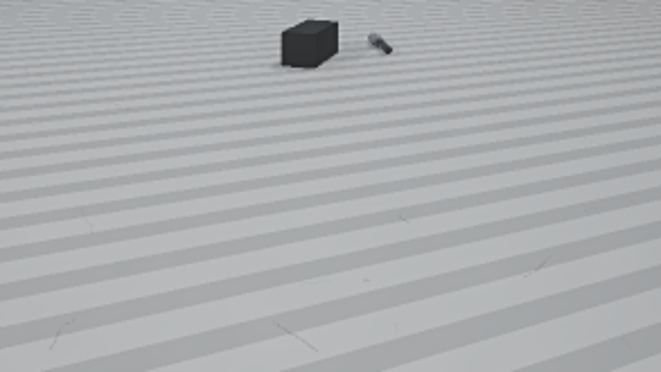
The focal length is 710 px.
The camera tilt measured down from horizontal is 22°.
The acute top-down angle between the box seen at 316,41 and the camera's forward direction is 16°.
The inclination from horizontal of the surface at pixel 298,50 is 90°.
